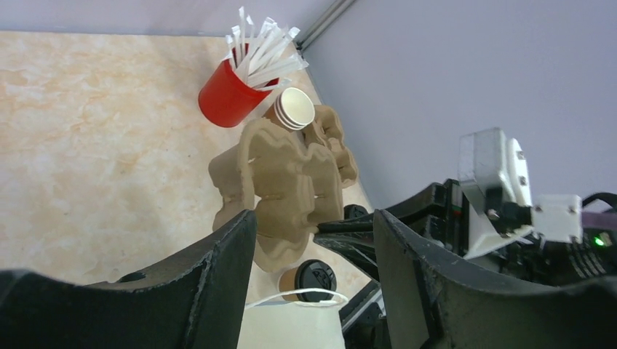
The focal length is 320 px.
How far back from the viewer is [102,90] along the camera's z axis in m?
0.546

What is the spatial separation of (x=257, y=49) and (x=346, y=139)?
0.466 meters

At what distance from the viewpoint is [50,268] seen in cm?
43.1

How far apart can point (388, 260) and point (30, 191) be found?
54.1 cm

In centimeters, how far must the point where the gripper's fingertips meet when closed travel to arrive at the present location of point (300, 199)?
12.2

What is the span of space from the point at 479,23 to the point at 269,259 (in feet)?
2.311

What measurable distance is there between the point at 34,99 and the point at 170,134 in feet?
0.661

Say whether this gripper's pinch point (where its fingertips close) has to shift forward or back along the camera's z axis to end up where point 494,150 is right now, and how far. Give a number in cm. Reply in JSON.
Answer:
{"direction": "forward", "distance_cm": 2.2}

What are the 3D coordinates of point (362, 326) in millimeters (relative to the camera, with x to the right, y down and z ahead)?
(110, 343, 705)

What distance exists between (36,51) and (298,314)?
57.8cm

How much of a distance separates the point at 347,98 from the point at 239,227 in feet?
2.849

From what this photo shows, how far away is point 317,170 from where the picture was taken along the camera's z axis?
338 mm

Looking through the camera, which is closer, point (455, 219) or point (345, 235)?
point (455, 219)

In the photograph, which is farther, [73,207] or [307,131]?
[307,131]

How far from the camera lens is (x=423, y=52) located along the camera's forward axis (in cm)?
75.7

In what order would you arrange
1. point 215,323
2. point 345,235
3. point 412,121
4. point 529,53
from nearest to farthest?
point 215,323 → point 345,235 → point 529,53 → point 412,121

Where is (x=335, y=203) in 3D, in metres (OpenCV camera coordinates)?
(0.025, 0.033, 0.363)

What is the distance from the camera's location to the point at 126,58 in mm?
590

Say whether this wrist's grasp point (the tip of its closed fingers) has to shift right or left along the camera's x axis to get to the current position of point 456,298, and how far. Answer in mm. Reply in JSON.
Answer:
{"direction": "right", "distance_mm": 28}

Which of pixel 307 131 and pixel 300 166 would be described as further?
pixel 307 131

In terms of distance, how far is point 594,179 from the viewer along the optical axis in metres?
0.611

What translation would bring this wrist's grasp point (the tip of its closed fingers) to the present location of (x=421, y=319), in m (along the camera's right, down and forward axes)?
(0.028, 0.018, -0.069)

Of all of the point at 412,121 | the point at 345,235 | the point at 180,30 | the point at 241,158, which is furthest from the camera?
the point at 412,121

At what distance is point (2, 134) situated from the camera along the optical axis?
0.445 meters

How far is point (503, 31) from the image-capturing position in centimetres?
63.9

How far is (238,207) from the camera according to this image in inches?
7.87

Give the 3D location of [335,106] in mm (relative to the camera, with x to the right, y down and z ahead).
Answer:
(66, -212, 977)
